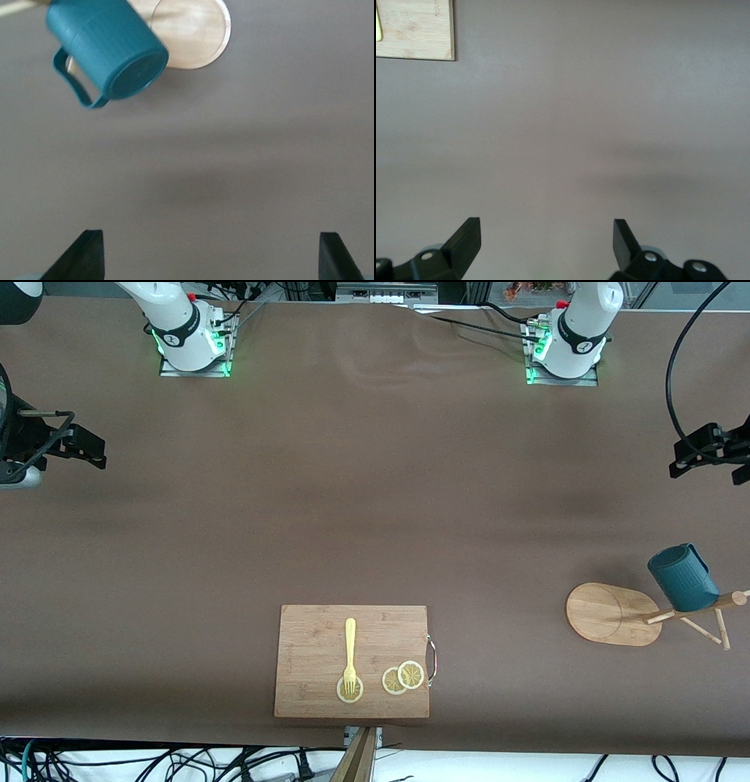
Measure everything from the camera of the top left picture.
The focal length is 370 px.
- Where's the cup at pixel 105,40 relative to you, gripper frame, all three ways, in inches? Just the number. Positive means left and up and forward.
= [4.1, 3.9, 6.6]
